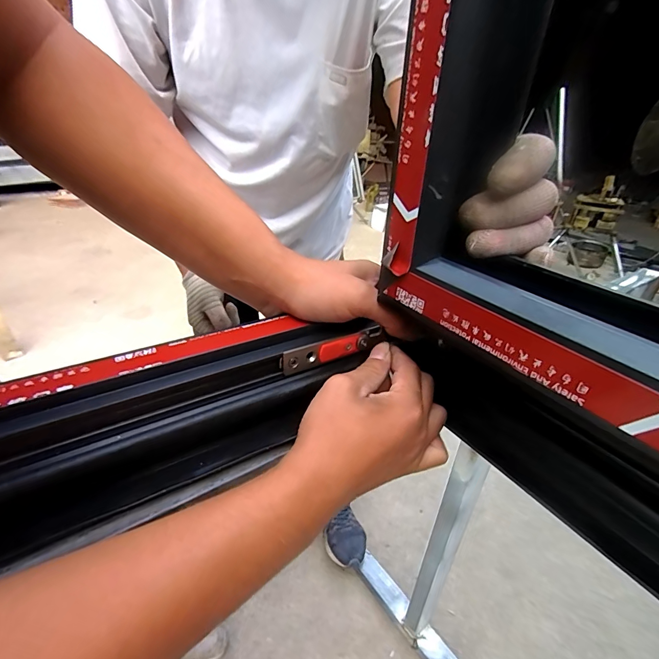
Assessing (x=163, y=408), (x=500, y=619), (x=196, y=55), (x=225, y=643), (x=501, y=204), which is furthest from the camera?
(x=500, y=619)

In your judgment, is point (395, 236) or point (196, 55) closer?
point (395, 236)

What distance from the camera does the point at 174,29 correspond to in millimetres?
518

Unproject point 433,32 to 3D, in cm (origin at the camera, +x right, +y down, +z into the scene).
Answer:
(5.0, -14.0, 18.8)

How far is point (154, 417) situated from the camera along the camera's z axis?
24.6cm

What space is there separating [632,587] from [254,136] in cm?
144.8

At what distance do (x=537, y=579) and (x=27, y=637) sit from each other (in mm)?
1282

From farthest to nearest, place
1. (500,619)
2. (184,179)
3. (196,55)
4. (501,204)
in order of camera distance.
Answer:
(500,619) > (196,55) > (184,179) > (501,204)

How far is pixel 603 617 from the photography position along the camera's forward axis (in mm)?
956

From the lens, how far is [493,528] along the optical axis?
46.27 inches

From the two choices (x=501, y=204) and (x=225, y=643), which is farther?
(x=225, y=643)

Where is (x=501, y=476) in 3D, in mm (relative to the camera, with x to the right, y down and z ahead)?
(621, 534, 1337)

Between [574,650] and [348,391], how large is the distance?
114.8 centimetres

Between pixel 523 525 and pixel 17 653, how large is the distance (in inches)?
54.27

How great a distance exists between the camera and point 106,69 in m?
0.283

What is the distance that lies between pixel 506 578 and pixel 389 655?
40.6cm

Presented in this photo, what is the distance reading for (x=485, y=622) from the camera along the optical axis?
36.72 inches

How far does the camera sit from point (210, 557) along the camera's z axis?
0.184 m

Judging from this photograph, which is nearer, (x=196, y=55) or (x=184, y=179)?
(x=184, y=179)

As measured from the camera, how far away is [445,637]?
0.894m

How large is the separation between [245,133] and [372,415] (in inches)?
20.00

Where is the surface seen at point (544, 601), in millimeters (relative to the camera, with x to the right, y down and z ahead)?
(583, 740, 984)

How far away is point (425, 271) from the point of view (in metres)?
0.229
